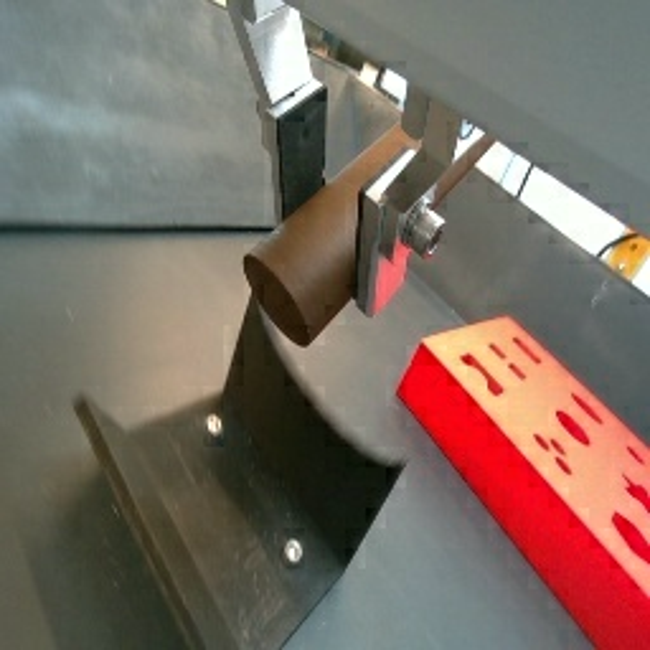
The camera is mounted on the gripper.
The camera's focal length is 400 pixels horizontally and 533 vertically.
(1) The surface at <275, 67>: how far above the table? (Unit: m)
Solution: 0.175 m
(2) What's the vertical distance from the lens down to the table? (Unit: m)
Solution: 0.191 m
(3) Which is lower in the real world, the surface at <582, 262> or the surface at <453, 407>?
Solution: the surface at <453, 407>
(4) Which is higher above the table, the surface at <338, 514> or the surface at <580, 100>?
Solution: the surface at <580, 100>
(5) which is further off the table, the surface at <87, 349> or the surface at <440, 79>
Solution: the surface at <440, 79>
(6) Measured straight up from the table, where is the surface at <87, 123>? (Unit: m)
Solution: 0.054 m
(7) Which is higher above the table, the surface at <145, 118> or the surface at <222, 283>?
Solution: the surface at <145, 118>
